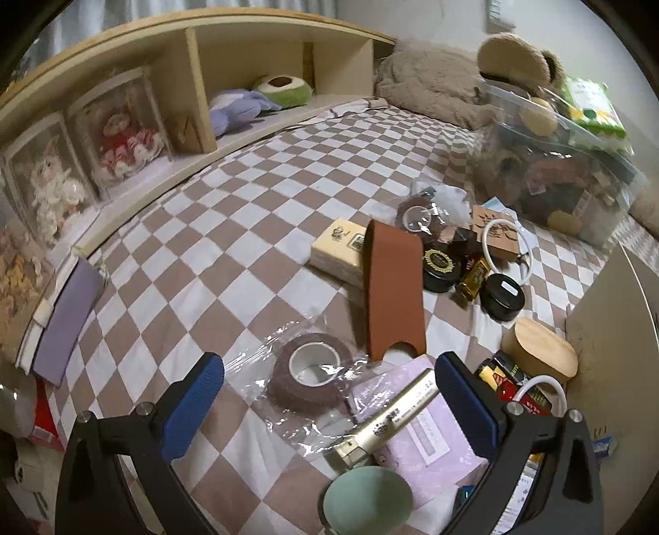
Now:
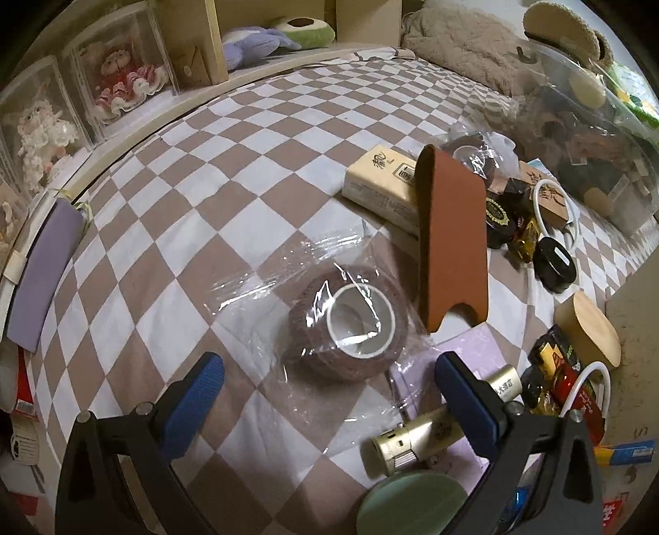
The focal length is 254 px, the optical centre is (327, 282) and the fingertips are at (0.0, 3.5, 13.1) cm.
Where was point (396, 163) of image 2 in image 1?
[351, 235]
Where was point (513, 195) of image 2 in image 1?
[460, 242]
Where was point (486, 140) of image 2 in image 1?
[433, 198]
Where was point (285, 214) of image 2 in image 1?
[267, 282]
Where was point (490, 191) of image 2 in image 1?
[440, 242]
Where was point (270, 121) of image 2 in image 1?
[254, 194]
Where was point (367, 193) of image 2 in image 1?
[327, 262]
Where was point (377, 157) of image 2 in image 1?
[336, 231]
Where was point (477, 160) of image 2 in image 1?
[423, 219]
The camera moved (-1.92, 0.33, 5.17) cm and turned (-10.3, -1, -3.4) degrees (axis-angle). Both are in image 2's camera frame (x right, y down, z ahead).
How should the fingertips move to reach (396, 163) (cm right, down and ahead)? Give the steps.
Same point in image 1: (351, 235)
Lens distortion: too large to triangulate
Estimated depth ≈ 15.7 cm
Right of the camera ≈ 4.8 cm
Down from the camera ≈ -8.2 cm
Offset = (right, down, depth) - fingertips = (4.8, -8.2, 15.7) - (0.0, 3.5, 13.1) = (4.8, -11.7, 2.6) cm
Between the fingers? no
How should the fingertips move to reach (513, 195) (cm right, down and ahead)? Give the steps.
Same point in image 1: (460, 242)
Lens distortion: too large to triangulate
Estimated depth ≈ 16.7 cm
Right of the camera ≈ 16.3 cm
Down from the camera ≈ -7.6 cm
Offset = (right, down, depth) - fingertips = (16.3, -7.6, 16.7) - (0.0, 3.5, 13.1) = (16.3, -11.1, 3.6) cm
Between the fingers? no
